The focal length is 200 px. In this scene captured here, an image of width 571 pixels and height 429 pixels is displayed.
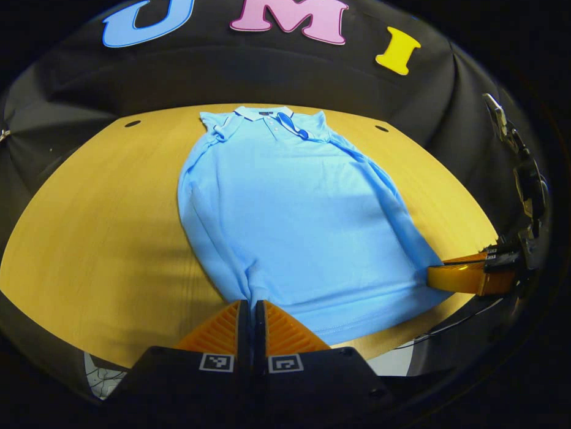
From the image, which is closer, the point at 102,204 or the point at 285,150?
the point at 102,204

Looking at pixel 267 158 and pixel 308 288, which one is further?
pixel 267 158

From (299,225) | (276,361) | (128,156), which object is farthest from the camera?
(128,156)

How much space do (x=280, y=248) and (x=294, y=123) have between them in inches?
14.79

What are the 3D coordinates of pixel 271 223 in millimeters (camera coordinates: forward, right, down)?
(218, -15, 12)

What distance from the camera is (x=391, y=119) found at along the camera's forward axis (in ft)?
2.106

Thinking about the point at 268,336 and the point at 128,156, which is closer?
the point at 268,336

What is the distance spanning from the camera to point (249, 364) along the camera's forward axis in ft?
0.200

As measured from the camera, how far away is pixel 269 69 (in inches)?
16.27

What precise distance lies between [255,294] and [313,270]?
6.5cm

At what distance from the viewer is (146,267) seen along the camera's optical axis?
15.1cm

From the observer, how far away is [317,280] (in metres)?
0.176

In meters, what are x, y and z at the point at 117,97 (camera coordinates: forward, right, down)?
(0.355, -0.535, -0.465)

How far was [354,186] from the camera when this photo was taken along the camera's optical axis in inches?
11.46

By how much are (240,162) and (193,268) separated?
0.202 m

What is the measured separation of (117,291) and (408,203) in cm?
42.0

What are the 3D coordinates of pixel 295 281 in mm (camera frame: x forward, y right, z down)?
(173, 11, 70)

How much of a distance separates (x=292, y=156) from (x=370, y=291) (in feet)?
0.857

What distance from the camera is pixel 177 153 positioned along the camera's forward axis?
0.297 metres

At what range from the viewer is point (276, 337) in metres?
0.087

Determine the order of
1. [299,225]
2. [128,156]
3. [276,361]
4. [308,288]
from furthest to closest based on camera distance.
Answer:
[128,156]
[299,225]
[308,288]
[276,361]

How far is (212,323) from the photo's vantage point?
0.308ft

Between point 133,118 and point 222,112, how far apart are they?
33.2cm
